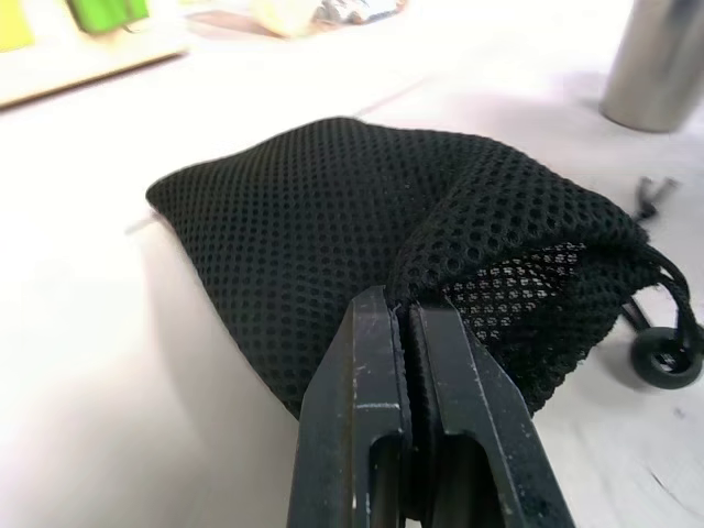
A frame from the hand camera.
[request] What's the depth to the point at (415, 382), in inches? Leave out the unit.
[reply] 2.7
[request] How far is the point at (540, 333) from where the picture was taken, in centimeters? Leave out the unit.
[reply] 9.8
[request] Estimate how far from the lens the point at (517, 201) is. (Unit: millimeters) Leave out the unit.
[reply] 97
